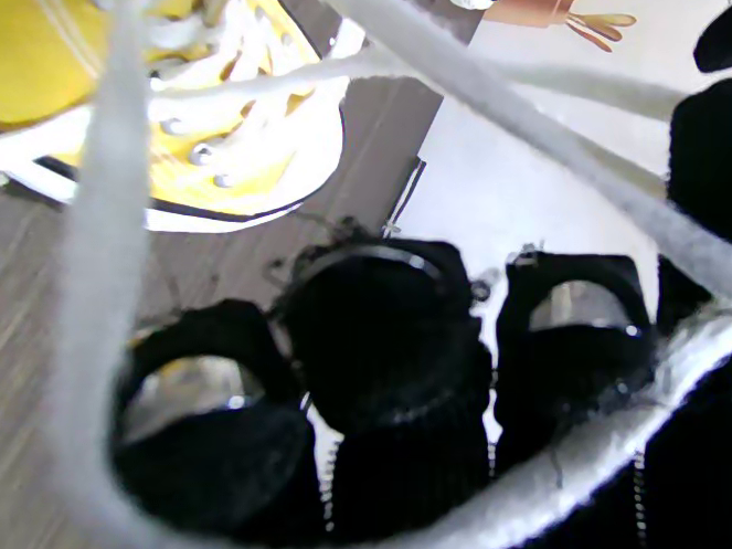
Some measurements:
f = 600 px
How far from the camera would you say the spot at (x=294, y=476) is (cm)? Around 7.1cm.
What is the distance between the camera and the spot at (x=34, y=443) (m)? The depth is 0.235m.
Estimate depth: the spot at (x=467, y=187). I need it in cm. 51.4cm, roughly.
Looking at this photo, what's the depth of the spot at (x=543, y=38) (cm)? Roughly 55.2cm.
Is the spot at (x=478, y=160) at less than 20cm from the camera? No.
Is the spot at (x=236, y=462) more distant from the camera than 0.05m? Yes.
